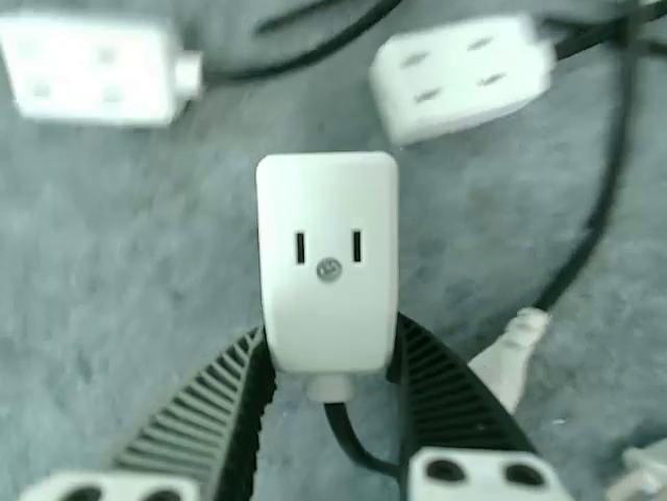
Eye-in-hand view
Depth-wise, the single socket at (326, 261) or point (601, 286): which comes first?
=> The single socket at (326, 261).
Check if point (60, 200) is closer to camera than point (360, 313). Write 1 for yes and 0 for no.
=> 0
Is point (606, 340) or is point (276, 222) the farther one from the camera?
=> Point (606, 340).
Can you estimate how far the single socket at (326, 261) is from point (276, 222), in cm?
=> 1.3 centimeters.
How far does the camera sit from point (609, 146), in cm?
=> 16.5 centimeters.
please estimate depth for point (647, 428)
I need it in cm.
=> 15.8 centimeters.
